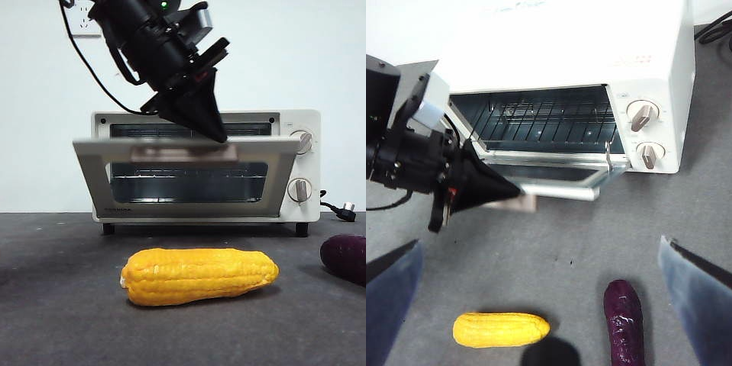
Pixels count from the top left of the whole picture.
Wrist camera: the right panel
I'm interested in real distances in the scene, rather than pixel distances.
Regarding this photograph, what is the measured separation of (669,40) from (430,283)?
0.489 m

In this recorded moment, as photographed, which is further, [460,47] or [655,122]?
[460,47]

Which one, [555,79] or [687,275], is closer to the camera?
[687,275]

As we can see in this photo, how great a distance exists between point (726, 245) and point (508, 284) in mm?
302

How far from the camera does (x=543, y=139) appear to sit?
0.630m

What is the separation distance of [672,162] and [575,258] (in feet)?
0.625

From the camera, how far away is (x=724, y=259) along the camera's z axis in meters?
0.429

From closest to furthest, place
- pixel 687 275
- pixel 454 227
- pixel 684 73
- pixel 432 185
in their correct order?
pixel 687 275 < pixel 432 185 < pixel 684 73 < pixel 454 227

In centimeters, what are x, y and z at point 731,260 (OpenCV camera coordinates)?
(22.4, 9.5, 42.6)

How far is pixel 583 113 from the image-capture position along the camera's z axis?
2.020 feet

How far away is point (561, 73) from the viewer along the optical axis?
41.3cm

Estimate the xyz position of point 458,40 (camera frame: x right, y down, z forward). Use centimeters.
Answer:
(-14.8, -23.1, 55.9)

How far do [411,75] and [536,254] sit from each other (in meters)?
0.725

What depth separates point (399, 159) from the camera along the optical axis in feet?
1.137

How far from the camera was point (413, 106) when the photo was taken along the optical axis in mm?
336

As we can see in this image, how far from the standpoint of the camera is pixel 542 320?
0.439 m

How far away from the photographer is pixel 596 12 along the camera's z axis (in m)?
0.461
